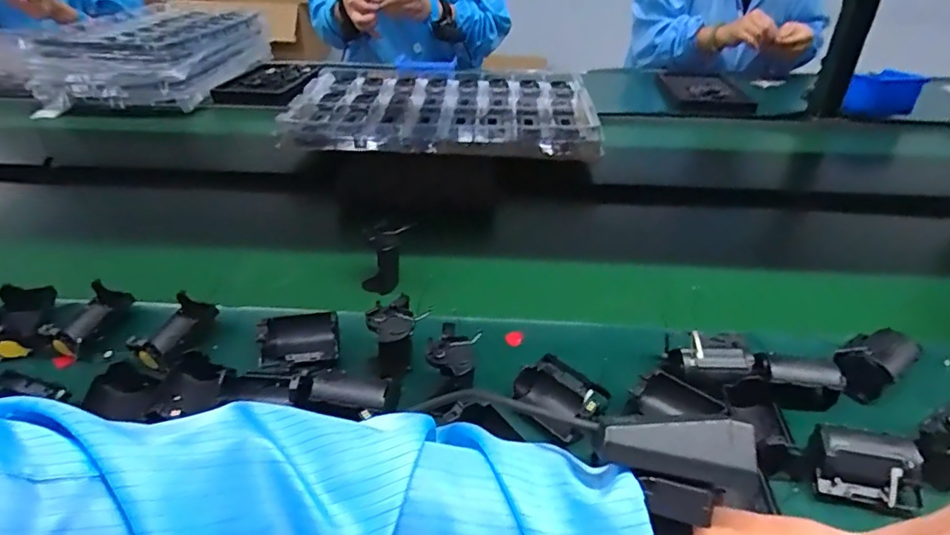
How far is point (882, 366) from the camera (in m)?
0.493
